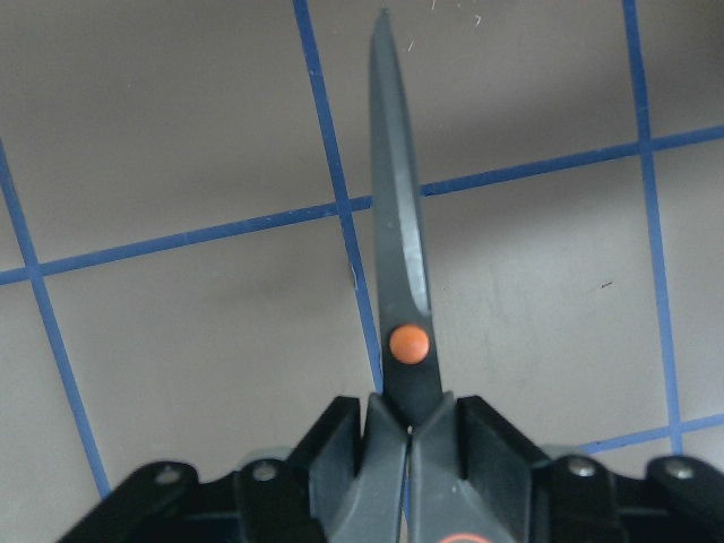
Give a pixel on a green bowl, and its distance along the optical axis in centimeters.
I don't see any green bowl in this image.
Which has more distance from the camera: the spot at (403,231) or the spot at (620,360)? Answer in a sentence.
Comparing how far the spot at (620,360) and the spot at (403,231) are from the camera, the farther is the spot at (620,360).
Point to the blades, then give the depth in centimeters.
(399,248), 13.5 centimeters
